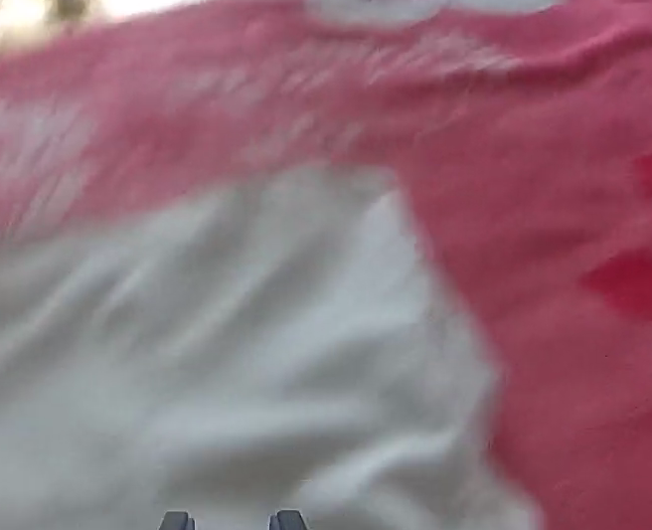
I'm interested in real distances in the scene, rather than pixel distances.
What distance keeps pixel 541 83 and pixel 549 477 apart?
251mm

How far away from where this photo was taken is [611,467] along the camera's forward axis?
0.230 m

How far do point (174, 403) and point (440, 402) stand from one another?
9.5 cm

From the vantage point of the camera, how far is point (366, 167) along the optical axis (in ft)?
1.198

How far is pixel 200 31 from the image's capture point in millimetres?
495

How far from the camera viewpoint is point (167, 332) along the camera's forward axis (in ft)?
0.955

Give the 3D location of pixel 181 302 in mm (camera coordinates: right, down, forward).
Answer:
(-57, 15, 295)

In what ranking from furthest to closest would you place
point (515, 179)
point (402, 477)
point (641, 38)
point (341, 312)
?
point (641, 38), point (515, 179), point (341, 312), point (402, 477)

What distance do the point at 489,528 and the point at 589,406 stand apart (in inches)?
2.46

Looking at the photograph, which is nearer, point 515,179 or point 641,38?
point 515,179

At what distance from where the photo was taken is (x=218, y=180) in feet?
1.209

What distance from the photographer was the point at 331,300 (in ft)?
0.961

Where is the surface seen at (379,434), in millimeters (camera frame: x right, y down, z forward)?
(18, 56, 245)

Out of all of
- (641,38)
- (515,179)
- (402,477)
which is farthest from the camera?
(641,38)

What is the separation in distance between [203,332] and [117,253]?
0.054 metres

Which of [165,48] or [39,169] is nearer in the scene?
[39,169]

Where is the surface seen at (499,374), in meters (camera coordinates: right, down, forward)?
(0.063, 0.038, 0.266)

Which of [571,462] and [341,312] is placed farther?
[341,312]

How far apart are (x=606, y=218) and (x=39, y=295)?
0.250m

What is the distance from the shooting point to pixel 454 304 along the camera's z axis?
293 millimetres

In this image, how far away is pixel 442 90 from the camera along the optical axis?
407 mm

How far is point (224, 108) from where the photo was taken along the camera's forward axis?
16.41 inches

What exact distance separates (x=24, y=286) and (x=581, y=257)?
23.7 centimetres
